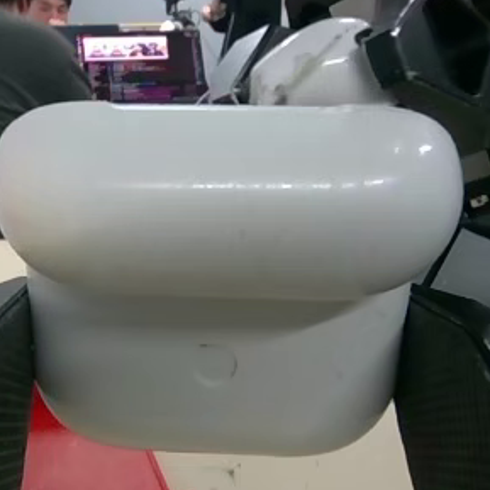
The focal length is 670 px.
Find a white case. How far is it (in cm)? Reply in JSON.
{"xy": [226, 214], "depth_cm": 7.5}
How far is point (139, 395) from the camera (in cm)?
9.2
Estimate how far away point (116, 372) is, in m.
0.092
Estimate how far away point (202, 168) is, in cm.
7.7
